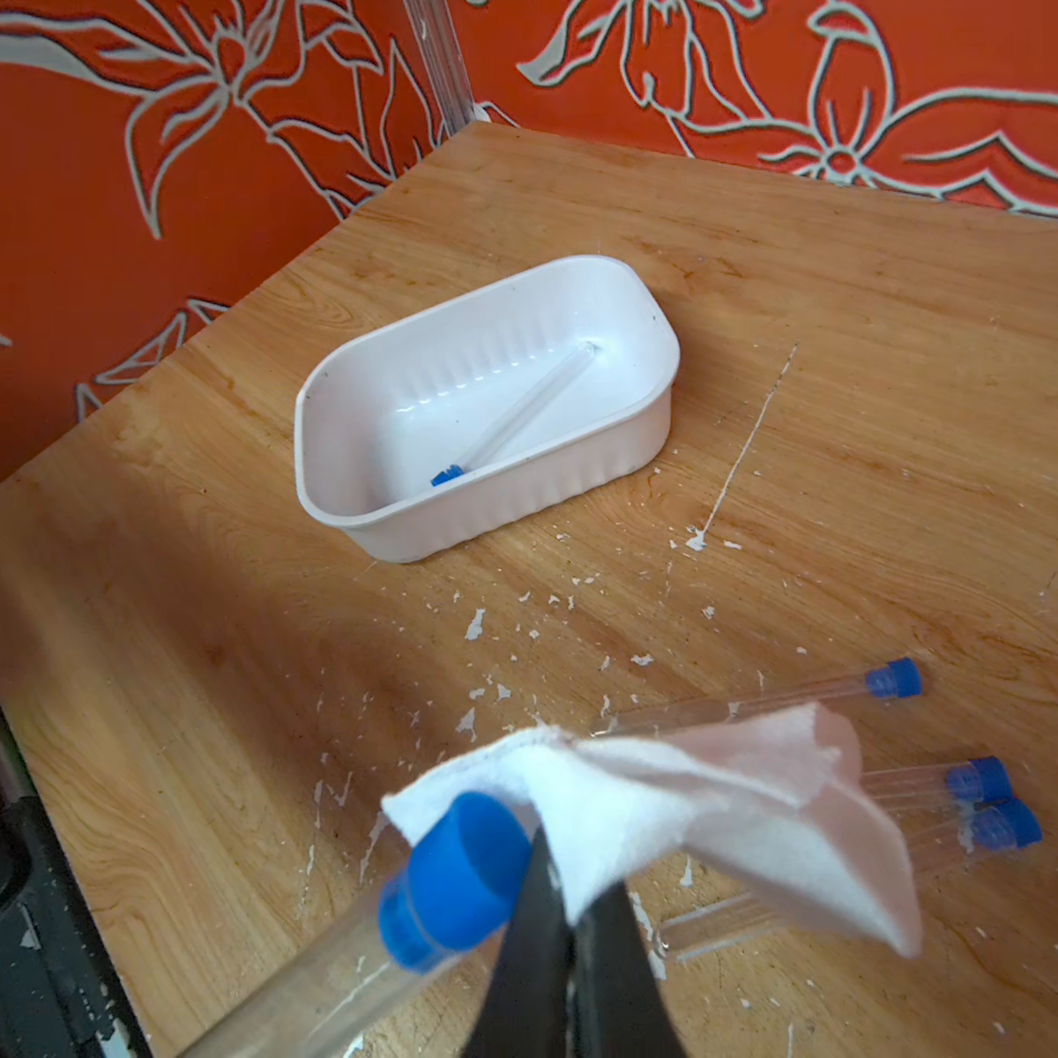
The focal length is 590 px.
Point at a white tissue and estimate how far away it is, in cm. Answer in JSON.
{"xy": [752, 828], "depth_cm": 9.2}
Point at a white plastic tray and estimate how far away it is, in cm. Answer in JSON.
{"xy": [406, 391], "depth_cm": 46.5}
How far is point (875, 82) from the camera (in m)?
0.49
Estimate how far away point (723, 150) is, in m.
0.61
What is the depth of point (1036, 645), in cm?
28.6
